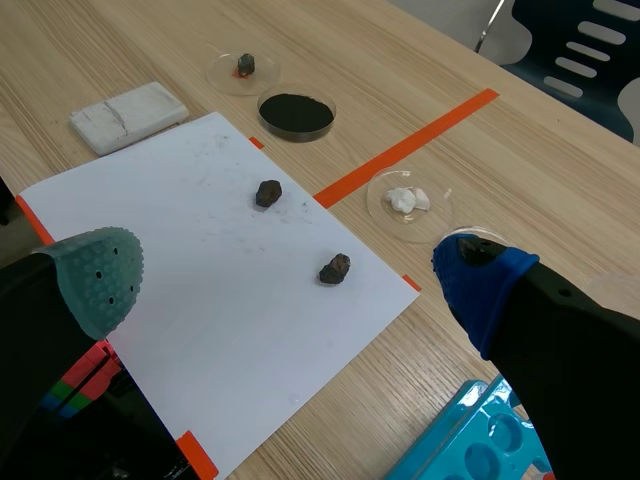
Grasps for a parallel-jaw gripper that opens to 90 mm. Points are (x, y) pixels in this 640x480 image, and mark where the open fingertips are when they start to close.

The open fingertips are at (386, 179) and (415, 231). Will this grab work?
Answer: Yes

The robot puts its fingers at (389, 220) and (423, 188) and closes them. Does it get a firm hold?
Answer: Yes

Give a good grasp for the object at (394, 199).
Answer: [[392, 183], [421, 223]]

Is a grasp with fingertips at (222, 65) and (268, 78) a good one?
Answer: Yes

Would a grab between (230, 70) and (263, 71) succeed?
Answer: Yes

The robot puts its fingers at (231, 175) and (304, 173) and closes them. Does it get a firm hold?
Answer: No

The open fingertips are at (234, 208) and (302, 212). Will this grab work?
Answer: No

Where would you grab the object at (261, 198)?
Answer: [[245, 198], [293, 199]]

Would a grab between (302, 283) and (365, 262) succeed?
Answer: Yes

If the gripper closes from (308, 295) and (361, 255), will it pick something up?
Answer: Yes

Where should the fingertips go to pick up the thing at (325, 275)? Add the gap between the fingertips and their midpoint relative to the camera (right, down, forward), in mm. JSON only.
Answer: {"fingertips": [[324, 256], [347, 293]], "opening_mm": 39, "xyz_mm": [8, 30, 328]}

